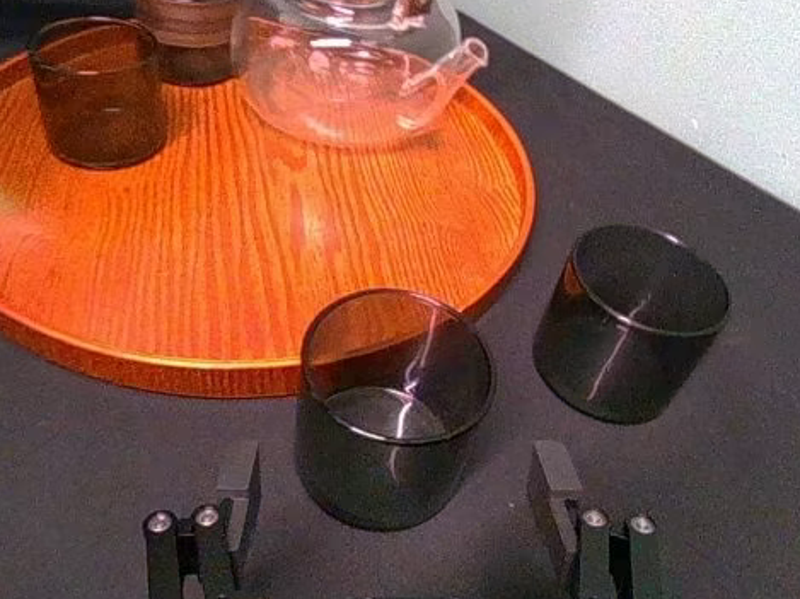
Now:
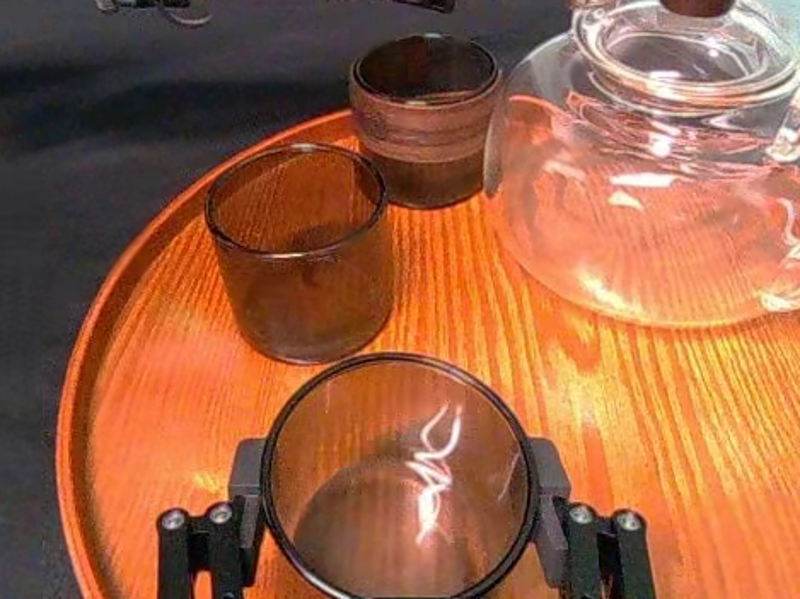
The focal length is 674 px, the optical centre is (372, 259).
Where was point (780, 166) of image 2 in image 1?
[398, 34]
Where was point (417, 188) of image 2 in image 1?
[185, 70]
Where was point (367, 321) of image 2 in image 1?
[148, 140]
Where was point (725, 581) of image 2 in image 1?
[363, 258]
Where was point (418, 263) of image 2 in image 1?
[187, 116]
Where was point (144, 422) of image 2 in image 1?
out of view
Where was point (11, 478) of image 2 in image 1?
out of view
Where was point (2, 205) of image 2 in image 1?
out of view
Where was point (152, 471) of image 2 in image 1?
out of view
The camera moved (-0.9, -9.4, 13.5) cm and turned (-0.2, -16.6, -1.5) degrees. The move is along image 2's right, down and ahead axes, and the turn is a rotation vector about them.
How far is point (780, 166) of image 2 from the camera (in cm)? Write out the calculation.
Same point in image 1: (398, 34)
Lens distortion: small
With the camera's turn undone = (398, 34) rotated by (0.2, 16.6, 1.5) degrees = (608, 22)
Parallax in x = 608 − 780 = -172 px
Pixels from centre = 608 − 372 = 236 px
Depth = (focal length × move right − pixels from centre × move ahead) / parallax = (674 × (-0.9) − 236 × 13.5) / (-172) = (-606.6 − 3186) / (-172) = -3792.6 / (-172) = 22.1 cm
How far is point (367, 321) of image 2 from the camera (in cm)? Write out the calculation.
Same point in image 1: (148, 140)
Lens distortion: small
With the camera's turn undone = (148, 140) rotated by (0.2, 16.6, 1.5) degrees = (354, 141)
Parallax in y = 141 − 321 = -180 px
Pixels from centre = 141 − 259 = -118 px
Depth = (focal length × move down − pixels from centre × move ahead) / parallax = (674 × (-9.4) − (-118) × 13.5) / (-180) = (-6335.6 − (-1593)) / (-180) = -4742.6 / (-180) = 26.3 cm
